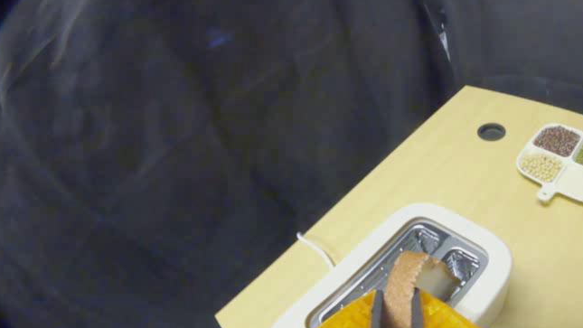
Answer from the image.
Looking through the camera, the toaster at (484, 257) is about 17.6 cm away.
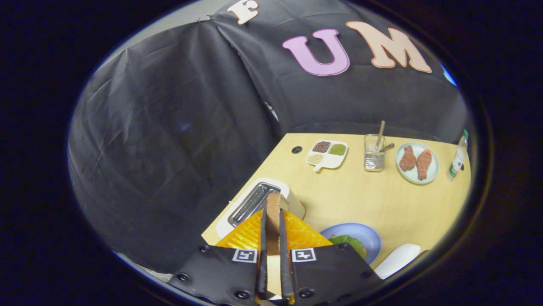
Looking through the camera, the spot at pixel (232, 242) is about 7.7 cm away.
